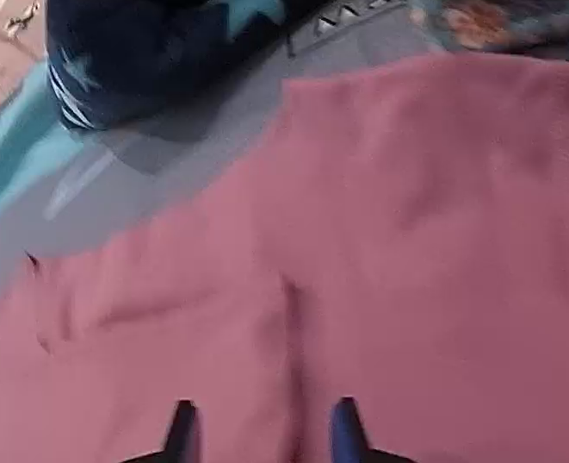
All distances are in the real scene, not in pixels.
Operator: What's the length of the vector from the spot at x=503, y=428 to the spot at x=207, y=51?
Robot: Roughly 217 mm.
Operator: For this image, determine the depth of the spot at x=27, y=452.
Robot: Roughly 219 mm.
Operator: Could you work out the distance between the spot at x=27, y=452 and the spot at x=74, y=128?
Robot: Roughly 382 mm.
Operator: Is the spot at x=281, y=125 more than 400 mm from where the picture was taken? True or false?
Robot: False.
Operator: depth from camera for the spot at x=74, y=128
Robot: Roughly 520 mm.
Operator: Find out if the spot at x=55, y=297 is farther than 100 mm from the camera
True or false?
Robot: True.
Operator: Along the viewing direction, how far away is the spot at x=207, y=51?
Robot: Roughly 256 mm.
Operator: If you measured straight from the spot at x=281, y=125 to the spot at x=448, y=64 with a ruler, what would you get?
Robot: Roughly 74 mm.
